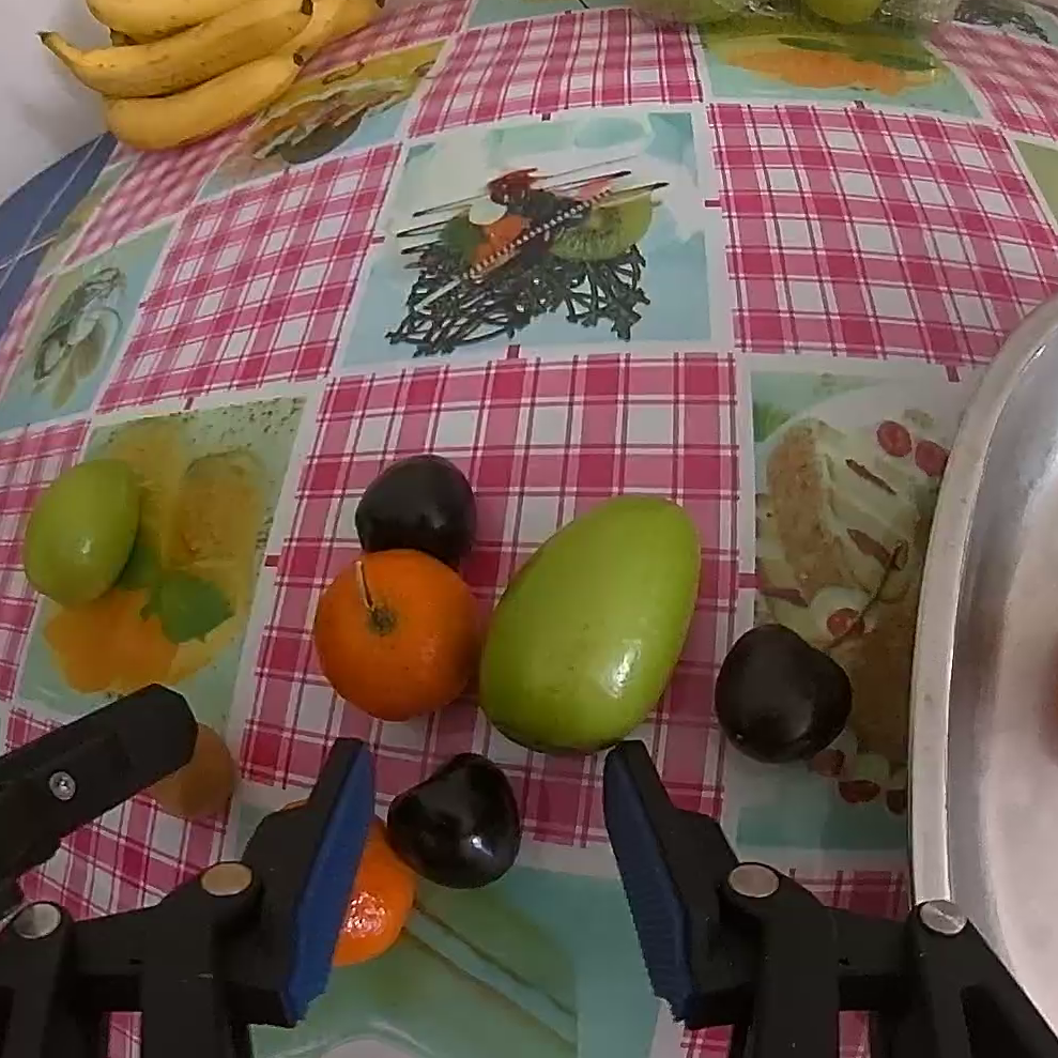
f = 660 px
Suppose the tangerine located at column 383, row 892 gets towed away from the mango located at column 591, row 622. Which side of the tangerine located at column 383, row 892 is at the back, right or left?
Right

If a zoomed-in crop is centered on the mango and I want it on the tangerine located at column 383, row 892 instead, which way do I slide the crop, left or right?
Left

